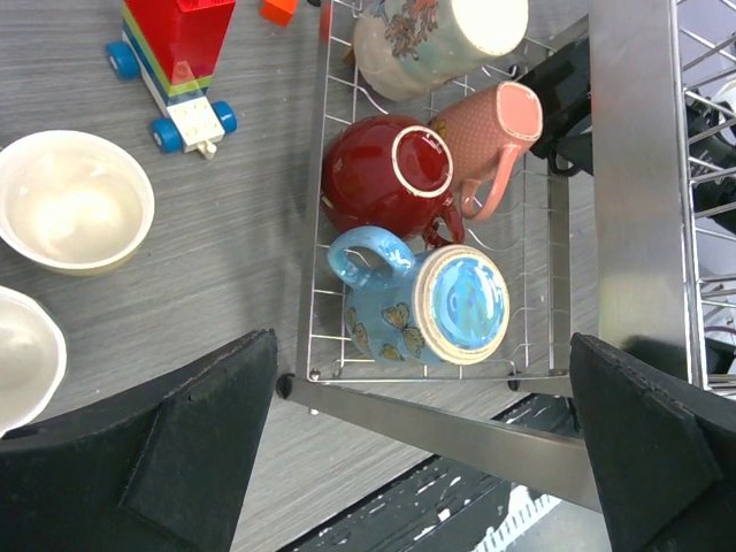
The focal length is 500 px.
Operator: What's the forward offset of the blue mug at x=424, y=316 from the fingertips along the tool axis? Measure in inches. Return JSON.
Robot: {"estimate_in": 4}
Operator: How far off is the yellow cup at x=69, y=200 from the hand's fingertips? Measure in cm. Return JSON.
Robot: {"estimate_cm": 34}
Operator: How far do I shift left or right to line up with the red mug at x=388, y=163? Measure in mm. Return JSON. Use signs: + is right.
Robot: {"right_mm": -28}
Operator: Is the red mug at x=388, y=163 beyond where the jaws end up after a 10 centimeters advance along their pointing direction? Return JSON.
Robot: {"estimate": true}
